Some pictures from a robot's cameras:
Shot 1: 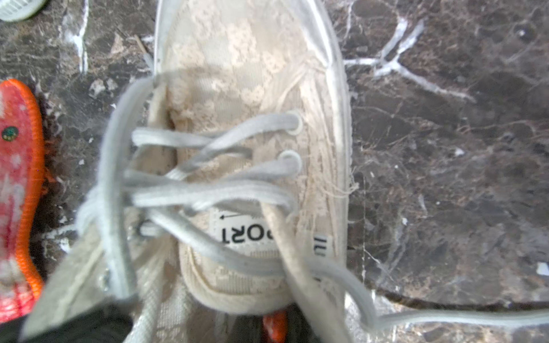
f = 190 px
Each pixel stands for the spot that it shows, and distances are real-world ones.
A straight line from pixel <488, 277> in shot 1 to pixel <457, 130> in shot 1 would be 3.0 in long.
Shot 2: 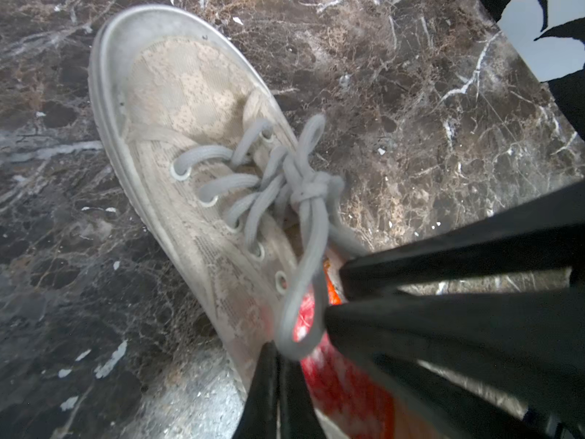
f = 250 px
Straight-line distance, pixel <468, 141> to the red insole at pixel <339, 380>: 10.6 in.
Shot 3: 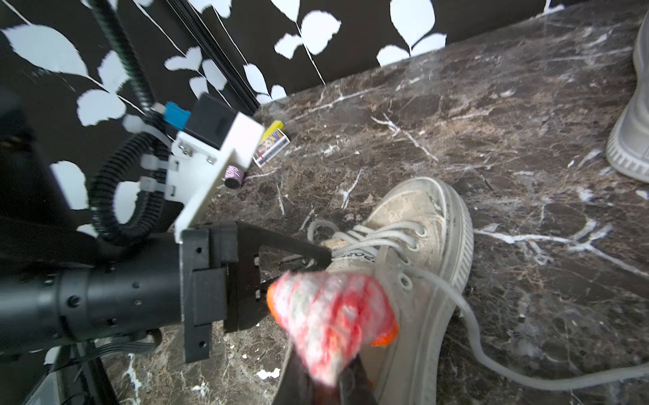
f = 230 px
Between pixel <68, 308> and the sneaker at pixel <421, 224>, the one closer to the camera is pixel <68, 308>.
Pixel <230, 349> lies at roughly 10.9 in from the camera.
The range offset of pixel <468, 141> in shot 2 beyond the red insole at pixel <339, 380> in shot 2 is 5.9 in.
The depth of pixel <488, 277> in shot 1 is 4.1 in.
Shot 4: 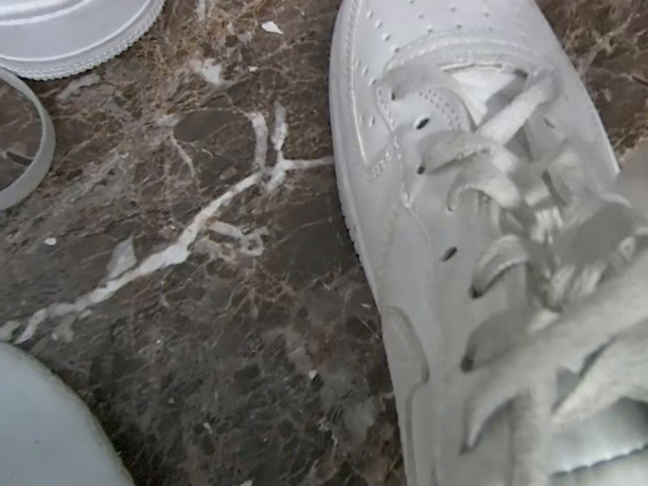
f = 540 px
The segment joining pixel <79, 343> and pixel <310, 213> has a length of 3.3 in.
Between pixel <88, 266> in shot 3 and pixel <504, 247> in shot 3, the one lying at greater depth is pixel <504, 247> in shot 3.
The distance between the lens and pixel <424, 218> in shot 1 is 4.3 in.
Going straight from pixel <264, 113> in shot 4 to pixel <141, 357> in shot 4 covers 3.6 in.
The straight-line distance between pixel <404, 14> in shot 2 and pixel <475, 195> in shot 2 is 8.0 in.
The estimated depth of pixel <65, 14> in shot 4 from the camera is 7.8 in.
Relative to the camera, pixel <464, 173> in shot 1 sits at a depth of 4.1 in.
